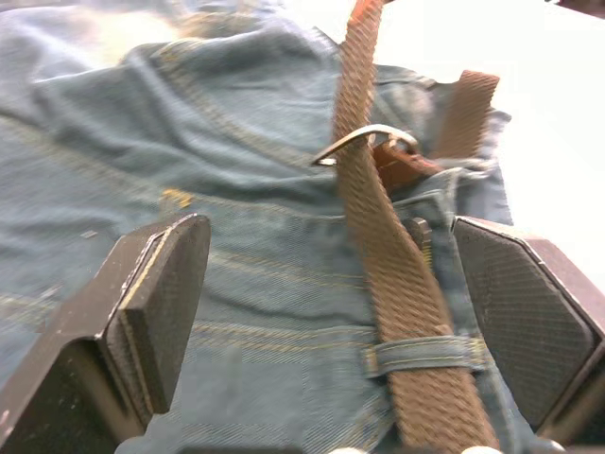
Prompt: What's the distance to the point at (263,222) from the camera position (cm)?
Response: About 19.9 cm

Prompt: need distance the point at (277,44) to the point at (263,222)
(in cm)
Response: About 14.2 cm

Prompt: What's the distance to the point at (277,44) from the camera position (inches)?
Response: About 10.3 in

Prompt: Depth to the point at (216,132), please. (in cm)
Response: About 22.8 cm

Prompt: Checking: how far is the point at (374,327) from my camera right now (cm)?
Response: About 17.4 cm

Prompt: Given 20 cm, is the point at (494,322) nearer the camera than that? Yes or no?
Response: Yes

